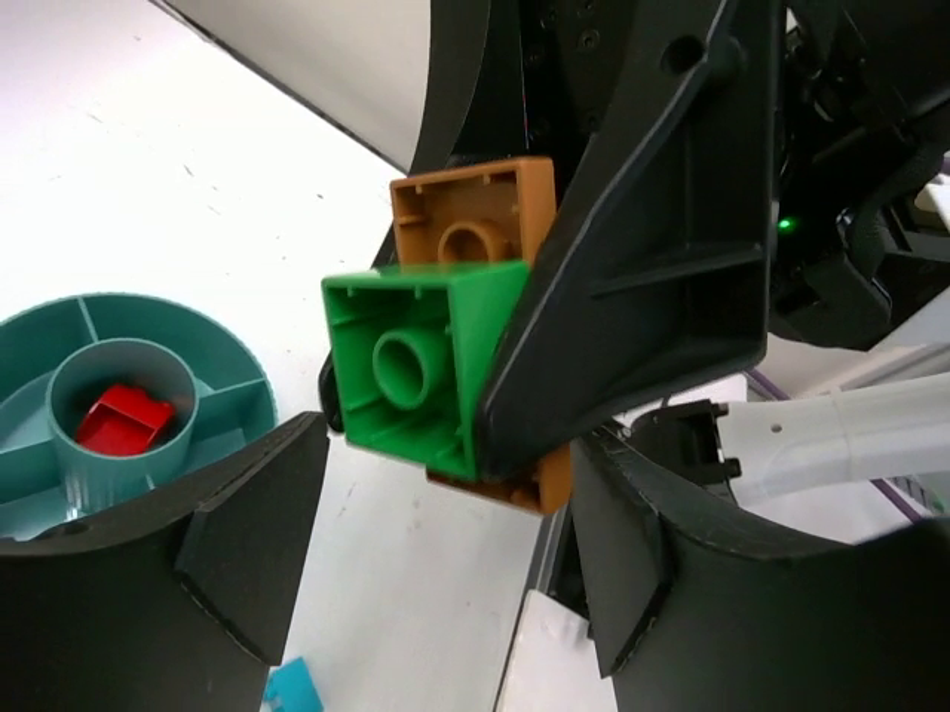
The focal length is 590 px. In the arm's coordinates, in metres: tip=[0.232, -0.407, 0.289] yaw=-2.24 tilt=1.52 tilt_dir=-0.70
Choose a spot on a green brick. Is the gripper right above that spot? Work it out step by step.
Green brick: pixel (413, 330)
Where the gripper would land: (443, 427)
Error right in the picture ≈ -0.029 m
Error up in the picture ≈ -0.013 m, ignoring height (the point only appears above the landing spot because of the viewpoint)
Picture right, in the arm's axes = (cos(yaw), sin(yaw)) = (cos(-2.24), sin(-2.24)) = (-0.620, -0.784)
Picture up, in the arm's axes = (-sin(yaw), cos(yaw)) = (0.784, -0.620)
Move = error right × picture right + error up × picture up = -0.029 × (-0.620, -0.784) + (-0.013) × (0.784, -0.620) = (0.008, 0.031) m
Target = tip + move = (0.232, -0.407) + (0.008, 0.031) = (0.240, -0.376) m
Distance to move = √(0.008² + 0.031²) = 0.032 m
Lined up (within 0.02 m)? 0.032 ≥ 0.02, so no
